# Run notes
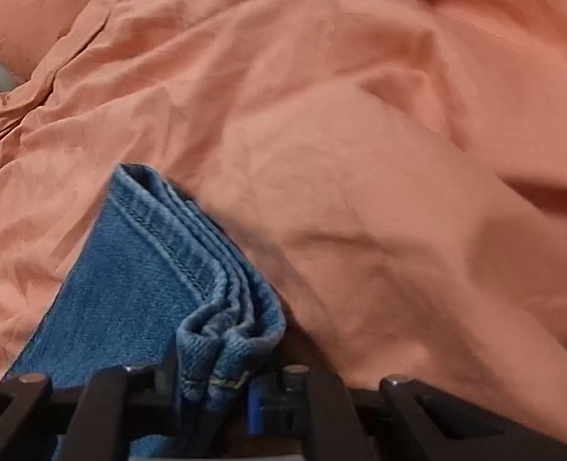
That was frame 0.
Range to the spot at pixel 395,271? ~10.4 centimetres
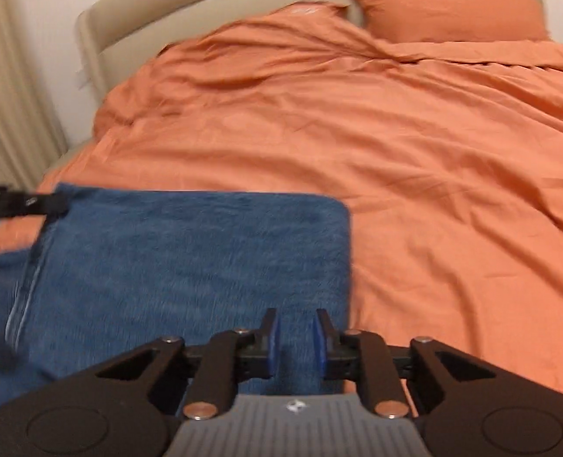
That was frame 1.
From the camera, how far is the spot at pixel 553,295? ~15.9 centimetres
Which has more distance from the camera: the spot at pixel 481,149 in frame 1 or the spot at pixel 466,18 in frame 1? the spot at pixel 466,18 in frame 1
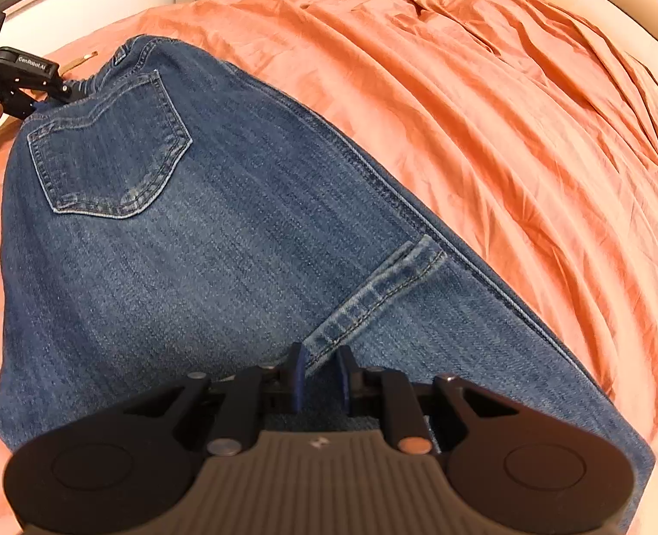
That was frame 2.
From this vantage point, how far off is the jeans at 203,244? ~16.9 centimetres
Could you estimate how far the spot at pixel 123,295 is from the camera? ~14.5 centimetres
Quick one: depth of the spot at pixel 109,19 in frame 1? ~107.9 centimetres
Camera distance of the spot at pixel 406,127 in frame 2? ~25.2 centimetres
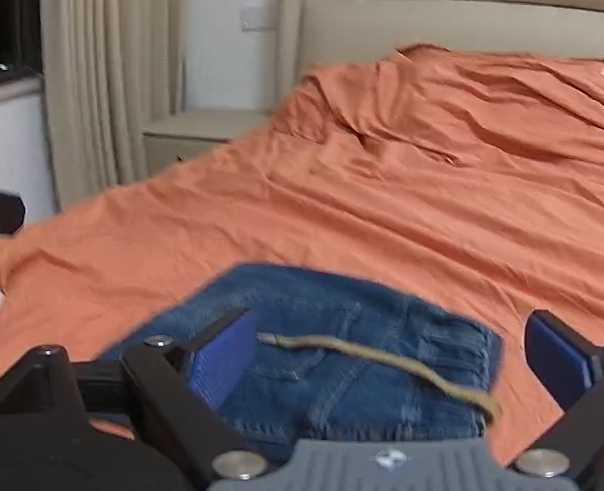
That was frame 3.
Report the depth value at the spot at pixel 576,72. ~101.0 centimetres
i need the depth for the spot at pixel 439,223 ~72.6 centimetres
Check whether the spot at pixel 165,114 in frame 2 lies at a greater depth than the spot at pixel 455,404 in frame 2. yes
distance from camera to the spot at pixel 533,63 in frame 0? ~11.5 centimetres
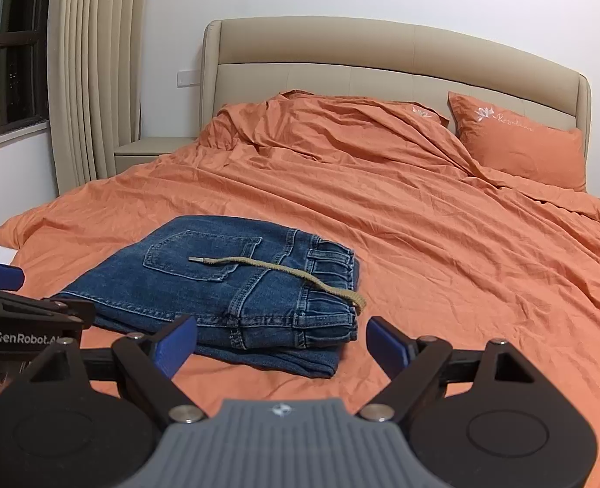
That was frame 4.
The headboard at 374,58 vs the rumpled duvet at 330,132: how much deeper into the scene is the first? ~20.4 centimetres
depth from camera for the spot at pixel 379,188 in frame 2 ~19.9 centimetres
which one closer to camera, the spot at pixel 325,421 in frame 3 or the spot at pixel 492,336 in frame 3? the spot at pixel 325,421 in frame 3
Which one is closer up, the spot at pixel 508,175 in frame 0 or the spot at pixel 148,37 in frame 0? the spot at pixel 508,175 in frame 0
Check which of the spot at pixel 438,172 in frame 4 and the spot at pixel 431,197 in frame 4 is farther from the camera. the spot at pixel 438,172 in frame 4
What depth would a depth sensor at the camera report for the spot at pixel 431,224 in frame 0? ~9.6 centimetres
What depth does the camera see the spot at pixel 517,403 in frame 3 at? ~41.0 centimetres
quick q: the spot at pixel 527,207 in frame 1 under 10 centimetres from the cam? no
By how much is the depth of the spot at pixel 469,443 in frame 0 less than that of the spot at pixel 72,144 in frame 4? 106.1 centimetres
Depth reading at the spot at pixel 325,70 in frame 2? ~28.6 centimetres
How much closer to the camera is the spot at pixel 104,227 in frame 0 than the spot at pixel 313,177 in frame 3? 71.0 centimetres
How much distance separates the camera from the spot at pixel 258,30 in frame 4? ~128.4 centimetres
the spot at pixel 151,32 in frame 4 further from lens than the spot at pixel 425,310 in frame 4 yes
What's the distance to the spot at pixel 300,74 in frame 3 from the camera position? ~156.1 centimetres
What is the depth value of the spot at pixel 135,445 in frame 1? ~4.2 centimetres
